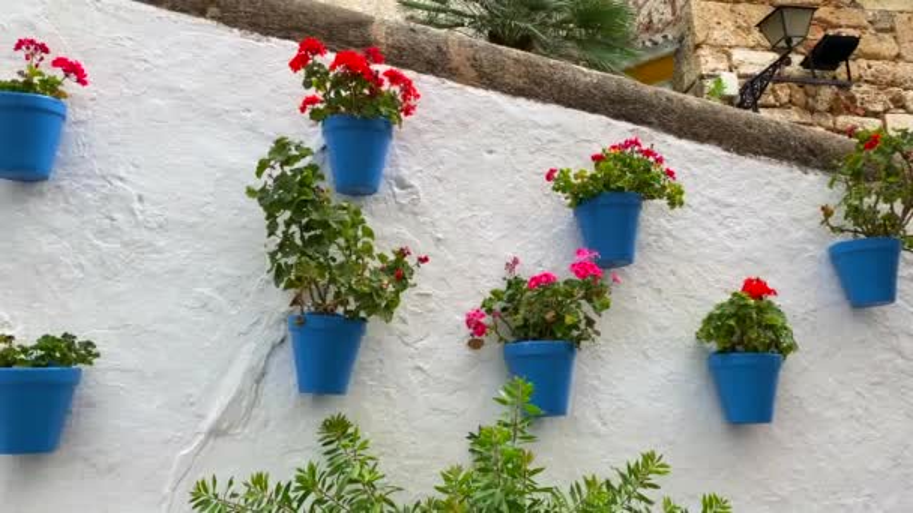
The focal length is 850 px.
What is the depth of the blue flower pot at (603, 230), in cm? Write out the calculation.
Edges: (608, 192), (608, 268)
Physical span ≈ 19.9 cm
Apparent span = 268 - 192 = 76 px
Depth = focal length * physical span / apparent span = 850 * 19.9 / 76 = 222.6 cm
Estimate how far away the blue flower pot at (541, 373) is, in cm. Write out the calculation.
Edges: (543, 340), (543, 415)
Physical span ≈ 18.0 cm
Apparent span = 415 - 340 = 75 px
Depth = focal length * physical span / apparent span = 850 * 18.0 / 75 = 204.0 cm
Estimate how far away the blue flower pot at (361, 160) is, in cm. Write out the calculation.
Edges: (354, 116), (354, 196)
Physical span ≈ 19.2 cm
Apparent span = 196 - 116 = 80 px
Depth = focal length * physical span / apparent span = 850 * 19.2 / 80 = 204.0 cm
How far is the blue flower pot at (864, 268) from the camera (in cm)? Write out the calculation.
Edges: (827, 251), (901, 251)
Physical span ≈ 20.9 cm
Apparent span = 901 - 827 = 74 px
Depth = focal length * physical span / apparent span = 850 * 20.9 / 74 = 240.1 cm
